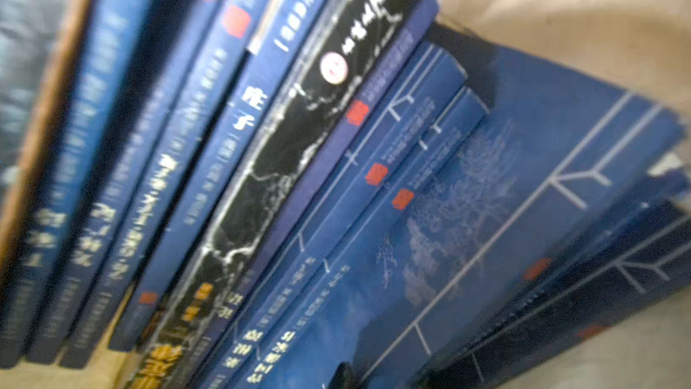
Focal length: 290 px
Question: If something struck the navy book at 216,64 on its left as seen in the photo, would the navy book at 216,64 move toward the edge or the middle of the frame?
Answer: the middle

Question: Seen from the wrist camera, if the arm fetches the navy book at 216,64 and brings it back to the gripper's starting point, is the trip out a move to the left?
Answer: yes

